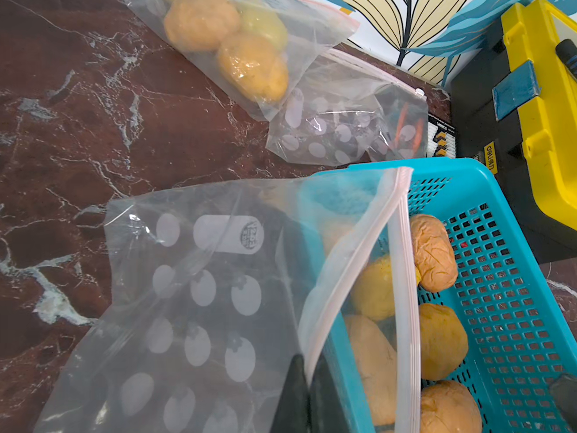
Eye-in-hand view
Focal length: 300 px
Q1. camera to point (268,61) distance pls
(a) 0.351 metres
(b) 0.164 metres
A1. (a)

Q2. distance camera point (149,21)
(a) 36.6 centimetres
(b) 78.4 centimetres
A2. (a)

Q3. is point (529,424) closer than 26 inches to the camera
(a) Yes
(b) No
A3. (a)

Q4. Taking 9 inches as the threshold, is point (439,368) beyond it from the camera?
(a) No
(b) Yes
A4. (b)

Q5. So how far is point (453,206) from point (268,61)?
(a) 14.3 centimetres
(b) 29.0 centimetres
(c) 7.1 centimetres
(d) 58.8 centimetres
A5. (b)

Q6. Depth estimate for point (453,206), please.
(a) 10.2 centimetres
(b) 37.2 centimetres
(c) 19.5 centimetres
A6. (b)

